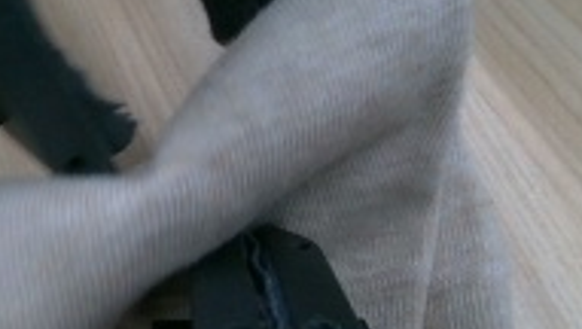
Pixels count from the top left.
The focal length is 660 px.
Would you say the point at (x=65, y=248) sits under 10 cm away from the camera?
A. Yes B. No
A
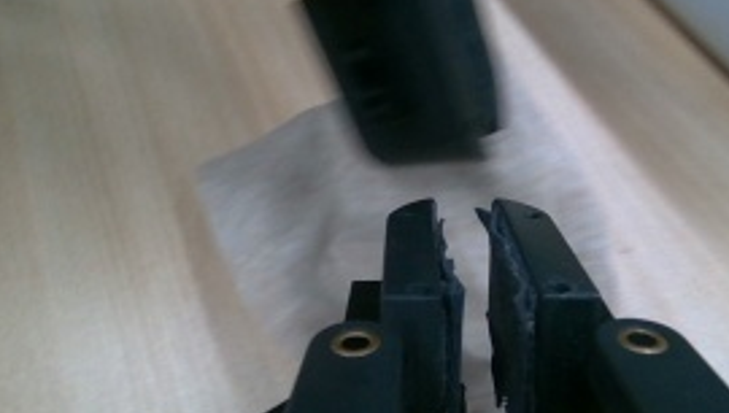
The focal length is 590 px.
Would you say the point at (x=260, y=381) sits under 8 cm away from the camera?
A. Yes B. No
B
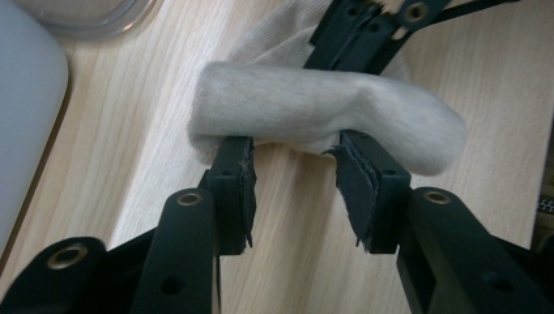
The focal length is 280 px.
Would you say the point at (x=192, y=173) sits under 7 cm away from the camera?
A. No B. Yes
A
